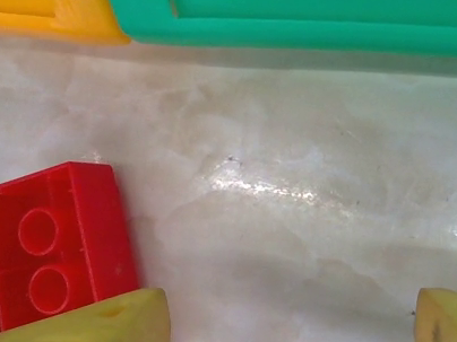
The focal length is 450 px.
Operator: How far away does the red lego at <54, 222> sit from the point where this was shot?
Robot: About 124 millimeters.
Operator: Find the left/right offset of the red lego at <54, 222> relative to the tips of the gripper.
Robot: Left by 67 millimeters.
